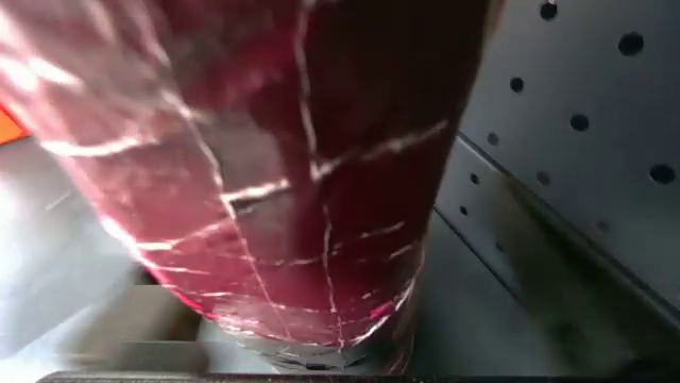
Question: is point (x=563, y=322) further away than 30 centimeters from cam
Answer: No.

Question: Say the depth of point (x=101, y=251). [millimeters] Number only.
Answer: 188

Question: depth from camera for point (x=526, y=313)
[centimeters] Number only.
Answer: 18.0

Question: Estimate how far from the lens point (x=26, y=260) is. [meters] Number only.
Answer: 0.184

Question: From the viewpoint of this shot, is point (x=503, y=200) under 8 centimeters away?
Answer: No.

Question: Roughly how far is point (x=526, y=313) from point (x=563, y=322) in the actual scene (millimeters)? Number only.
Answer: 18

